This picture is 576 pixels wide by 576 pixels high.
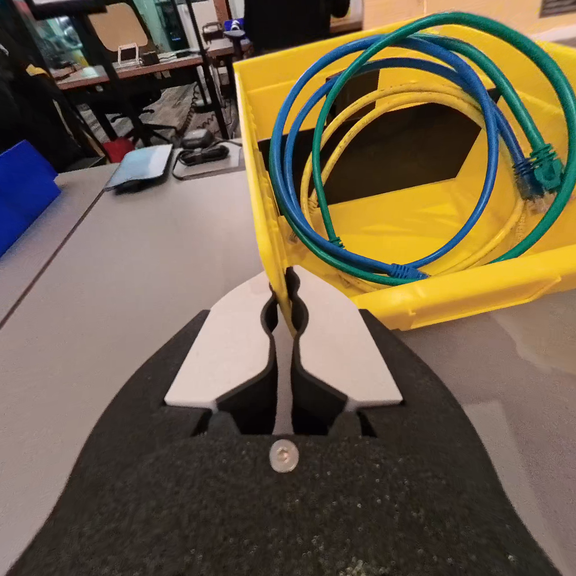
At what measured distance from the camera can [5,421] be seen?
0.692 ft

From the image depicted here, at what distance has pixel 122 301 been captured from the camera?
11.25 inches

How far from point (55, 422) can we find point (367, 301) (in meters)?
0.273

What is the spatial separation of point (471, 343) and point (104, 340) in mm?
350

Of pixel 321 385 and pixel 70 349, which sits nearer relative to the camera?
pixel 321 385

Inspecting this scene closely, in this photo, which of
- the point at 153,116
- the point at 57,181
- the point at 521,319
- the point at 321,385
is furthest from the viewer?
the point at 153,116

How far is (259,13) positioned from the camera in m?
1.260

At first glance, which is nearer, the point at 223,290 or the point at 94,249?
the point at 223,290

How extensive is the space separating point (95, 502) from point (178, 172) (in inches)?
21.86

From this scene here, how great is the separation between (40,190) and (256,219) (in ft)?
2.077

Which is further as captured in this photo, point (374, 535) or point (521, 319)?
point (521, 319)

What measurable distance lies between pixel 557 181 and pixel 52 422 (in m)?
0.411

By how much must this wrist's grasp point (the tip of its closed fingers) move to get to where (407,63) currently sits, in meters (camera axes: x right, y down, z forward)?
(0.087, -0.152, 0.031)

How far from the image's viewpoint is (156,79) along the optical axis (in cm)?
182.6

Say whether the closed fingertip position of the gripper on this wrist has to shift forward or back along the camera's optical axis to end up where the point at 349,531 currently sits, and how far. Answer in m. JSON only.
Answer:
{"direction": "back", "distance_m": 0.103}

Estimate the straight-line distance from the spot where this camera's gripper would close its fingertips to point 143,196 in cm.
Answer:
43.9

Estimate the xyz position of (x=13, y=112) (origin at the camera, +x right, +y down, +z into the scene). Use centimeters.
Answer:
(-70.6, -45.2, 62.0)

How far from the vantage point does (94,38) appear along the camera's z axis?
0.623 metres

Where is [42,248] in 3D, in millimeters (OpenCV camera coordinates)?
(-401, -64, 395)

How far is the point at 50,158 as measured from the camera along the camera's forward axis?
764 millimetres

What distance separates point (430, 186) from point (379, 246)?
97 millimetres

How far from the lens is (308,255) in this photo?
0.710ft

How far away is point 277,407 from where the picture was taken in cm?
19.0

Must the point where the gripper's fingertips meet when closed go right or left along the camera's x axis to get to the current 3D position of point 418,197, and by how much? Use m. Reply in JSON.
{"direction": "right", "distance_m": 0.132}

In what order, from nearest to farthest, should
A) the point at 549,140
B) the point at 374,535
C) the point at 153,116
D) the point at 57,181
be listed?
1. the point at 374,535
2. the point at 549,140
3. the point at 57,181
4. the point at 153,116

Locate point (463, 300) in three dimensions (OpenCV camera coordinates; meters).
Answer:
(0.091, 0.006, 0.125)

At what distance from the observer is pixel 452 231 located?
21.5cm
